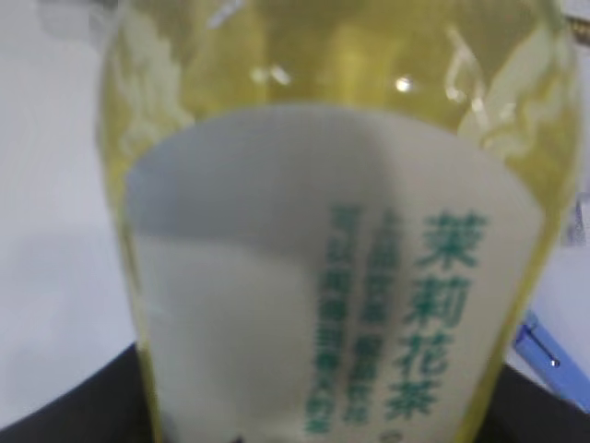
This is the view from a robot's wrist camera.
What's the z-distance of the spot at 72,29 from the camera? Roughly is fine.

34 cm.

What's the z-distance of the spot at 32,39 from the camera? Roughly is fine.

34 cm.

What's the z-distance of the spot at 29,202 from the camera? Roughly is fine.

29 cm.

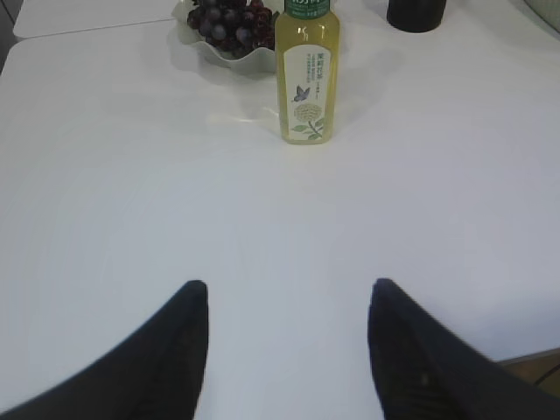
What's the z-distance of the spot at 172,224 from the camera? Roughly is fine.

39 cm.

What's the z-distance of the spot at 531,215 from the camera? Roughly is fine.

39 cm.

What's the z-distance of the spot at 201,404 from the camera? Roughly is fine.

30 cm.

